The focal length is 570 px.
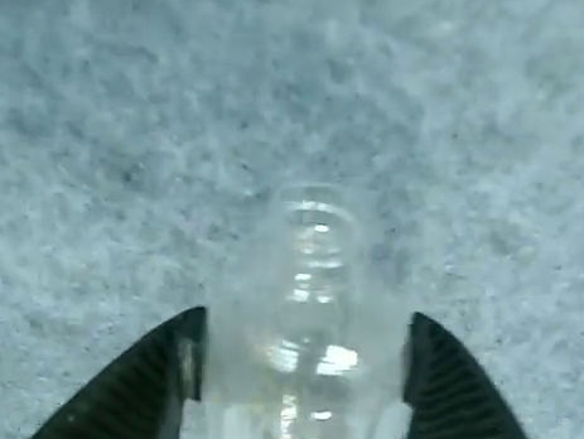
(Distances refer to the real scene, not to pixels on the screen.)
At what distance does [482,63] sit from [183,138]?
2.33 inches

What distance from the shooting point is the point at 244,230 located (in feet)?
0.413

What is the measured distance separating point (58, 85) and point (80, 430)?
0.219 ft

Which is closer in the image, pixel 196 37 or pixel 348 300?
pixel 196 37

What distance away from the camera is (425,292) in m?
0.130

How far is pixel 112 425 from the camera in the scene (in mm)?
89

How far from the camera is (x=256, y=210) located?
123mm

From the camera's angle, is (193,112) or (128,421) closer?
(128,421)

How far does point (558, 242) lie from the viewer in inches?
4.76

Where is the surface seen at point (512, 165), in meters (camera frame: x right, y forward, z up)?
(0.043, 0.113, 0.011)

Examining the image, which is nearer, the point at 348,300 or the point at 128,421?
the point at 128,421

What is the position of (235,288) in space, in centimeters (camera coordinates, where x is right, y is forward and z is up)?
(-1.3, 13.1, -1.6)

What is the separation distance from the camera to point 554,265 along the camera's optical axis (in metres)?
0.124

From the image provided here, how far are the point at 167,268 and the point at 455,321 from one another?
0.069 m

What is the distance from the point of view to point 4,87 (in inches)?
4.51

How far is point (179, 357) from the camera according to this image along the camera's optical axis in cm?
10.8

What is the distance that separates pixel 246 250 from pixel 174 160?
0.025 metres

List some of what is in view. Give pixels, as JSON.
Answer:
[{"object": "clear bottle", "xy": [305, 298]}]
